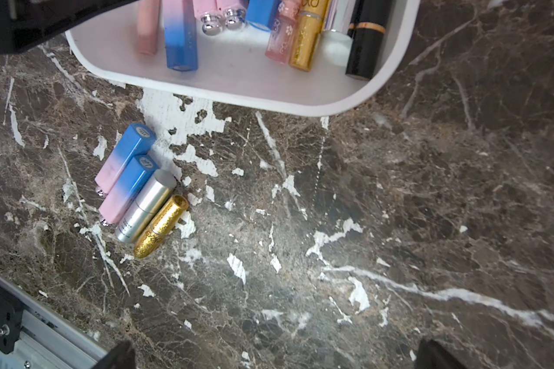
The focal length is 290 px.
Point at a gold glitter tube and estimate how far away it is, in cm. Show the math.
Position in the image: (163, 223)
Edges: (136, 257), (184, 197)
Apparent size = √((184 - 136)² + (257 - 197)²) = 77 px
Physical size ≈ 7.4 cm
Depth = focal length × physical size / apparent size = 290 × 7.4 / 77 = 27.9 cm
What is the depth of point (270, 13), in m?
0.215
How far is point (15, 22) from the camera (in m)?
0.122
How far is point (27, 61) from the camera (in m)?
0.328
